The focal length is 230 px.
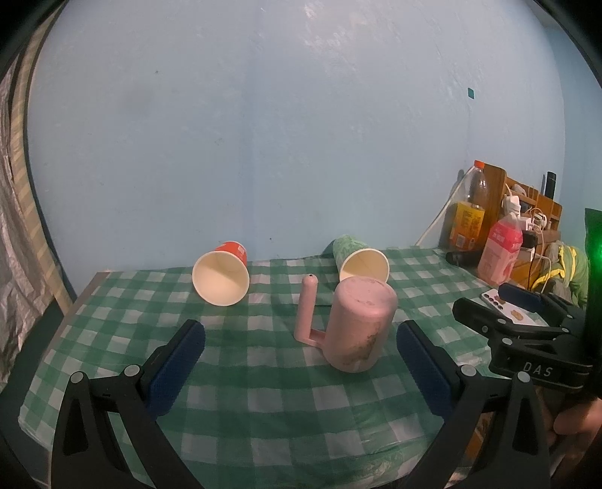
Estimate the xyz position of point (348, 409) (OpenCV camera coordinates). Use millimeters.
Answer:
(52, 163, 198)

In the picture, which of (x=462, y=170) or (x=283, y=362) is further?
(x=462, y=170)

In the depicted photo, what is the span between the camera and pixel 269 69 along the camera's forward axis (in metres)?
0.31

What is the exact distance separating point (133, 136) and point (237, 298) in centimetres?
35.5

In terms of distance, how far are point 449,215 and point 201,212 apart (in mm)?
624

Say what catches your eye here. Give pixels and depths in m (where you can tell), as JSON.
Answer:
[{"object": "green-and-white checked tablecloth", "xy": [263, 380], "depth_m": 0.227}, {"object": "red paper cup", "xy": [222, 272], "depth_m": 0.363}, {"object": "pink mug", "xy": [359, 328], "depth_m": 0.212}, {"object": "green paper cup", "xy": [361, 259]}, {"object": "straight pink handle", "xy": [307, 309], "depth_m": 0.262}]

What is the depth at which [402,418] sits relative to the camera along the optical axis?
180mm

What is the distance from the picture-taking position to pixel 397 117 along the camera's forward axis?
397mm

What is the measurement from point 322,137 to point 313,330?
13.15 inches

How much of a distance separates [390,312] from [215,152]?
36.7cm

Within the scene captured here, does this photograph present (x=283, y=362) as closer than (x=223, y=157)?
Yes

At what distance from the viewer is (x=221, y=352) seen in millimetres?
257

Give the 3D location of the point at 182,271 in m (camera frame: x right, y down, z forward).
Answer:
(-0.232, 0.035, 0.420)

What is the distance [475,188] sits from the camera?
48.4 cm

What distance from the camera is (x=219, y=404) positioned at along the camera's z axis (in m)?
0.19

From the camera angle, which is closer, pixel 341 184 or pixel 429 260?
pixel 341 184

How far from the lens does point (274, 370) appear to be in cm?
24.1

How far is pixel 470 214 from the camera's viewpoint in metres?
0.47
